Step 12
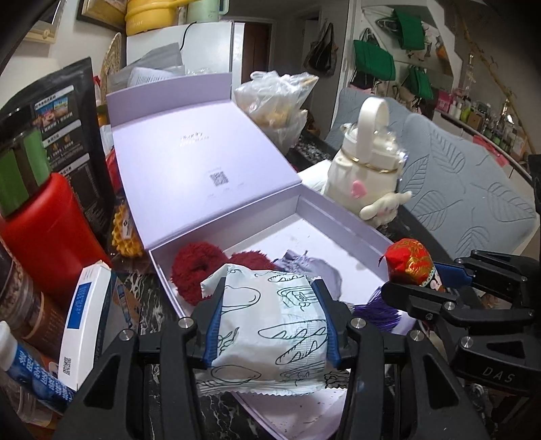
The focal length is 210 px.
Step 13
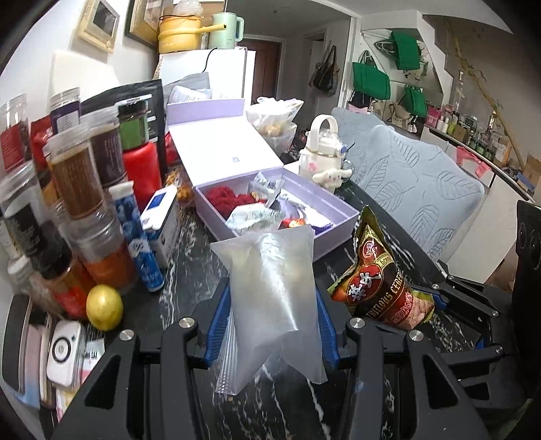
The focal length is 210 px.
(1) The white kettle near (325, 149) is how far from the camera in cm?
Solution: About 39.2 cm
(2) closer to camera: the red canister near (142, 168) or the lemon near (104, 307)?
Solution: The lemon
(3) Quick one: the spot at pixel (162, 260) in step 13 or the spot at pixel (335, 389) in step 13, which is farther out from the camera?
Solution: The spot at pixel (162, 260) in step 13
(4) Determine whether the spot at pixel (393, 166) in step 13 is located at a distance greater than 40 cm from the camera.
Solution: Yep
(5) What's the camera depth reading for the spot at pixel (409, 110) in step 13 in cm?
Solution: About 170.8 cm
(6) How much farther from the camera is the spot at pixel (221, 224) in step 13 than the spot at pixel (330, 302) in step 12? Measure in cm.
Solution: 21.5 cm
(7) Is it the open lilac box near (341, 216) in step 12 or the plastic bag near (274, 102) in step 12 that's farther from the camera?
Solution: The plastic bag
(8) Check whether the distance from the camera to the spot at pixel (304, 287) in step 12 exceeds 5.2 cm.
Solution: Yep
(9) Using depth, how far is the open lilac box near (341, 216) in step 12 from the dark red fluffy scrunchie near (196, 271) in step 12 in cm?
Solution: About 18.6 cm
